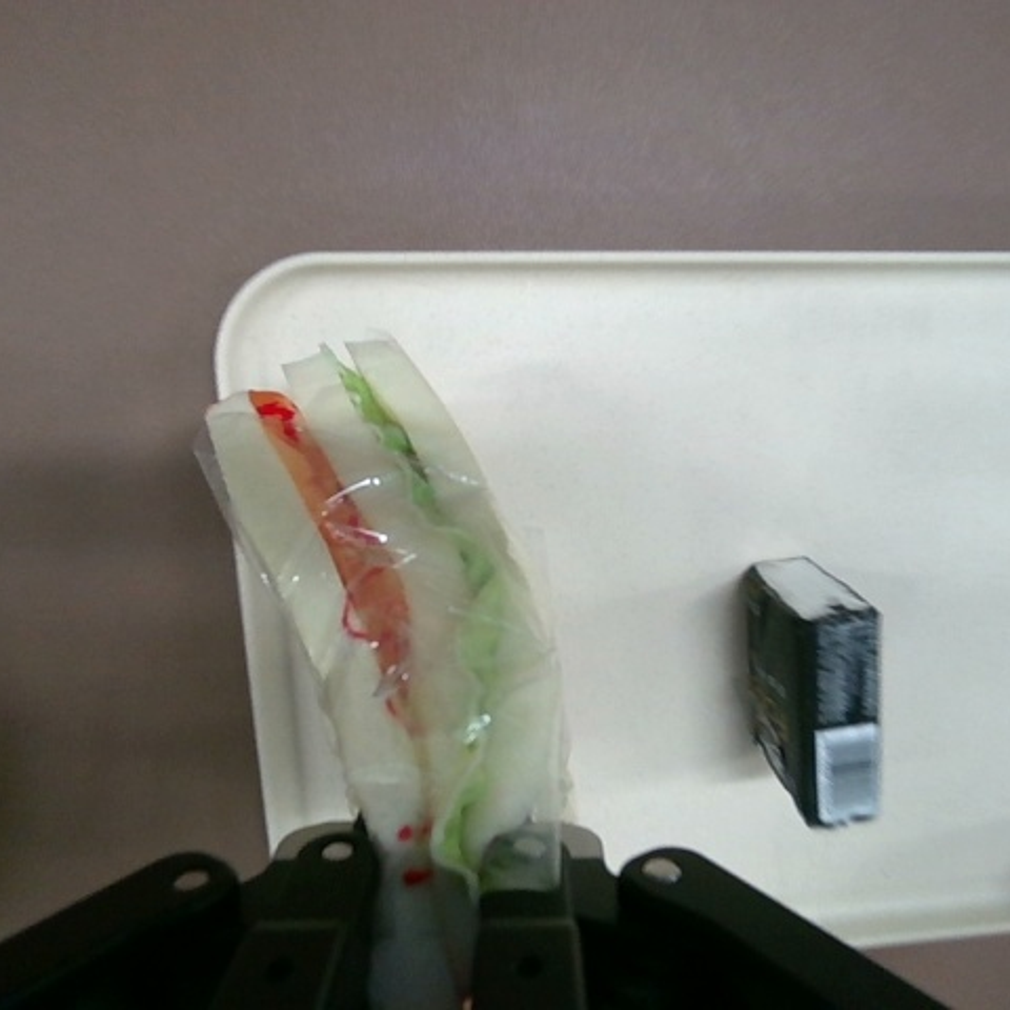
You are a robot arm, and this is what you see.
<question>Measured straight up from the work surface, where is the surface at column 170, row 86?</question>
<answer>0.0 cm</answer>
